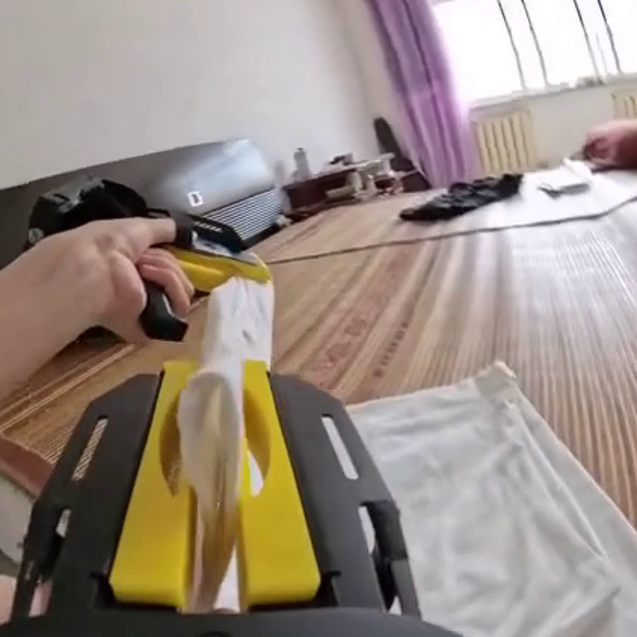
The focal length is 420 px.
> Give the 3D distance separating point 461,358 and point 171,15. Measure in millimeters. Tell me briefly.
Just about 2876 millimetres.
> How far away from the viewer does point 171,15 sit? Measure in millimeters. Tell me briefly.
Depth: 2314 millimetres.
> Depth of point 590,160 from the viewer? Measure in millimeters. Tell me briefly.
Roughly 1736 millimetres from the viewpoint.
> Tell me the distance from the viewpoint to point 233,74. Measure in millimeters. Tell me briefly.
Roughly 2842 millimetres from the viewpoint.
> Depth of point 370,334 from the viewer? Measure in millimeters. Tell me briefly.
Around 927 millimetres.
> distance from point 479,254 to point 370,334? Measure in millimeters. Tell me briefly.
About 488 millimetres.
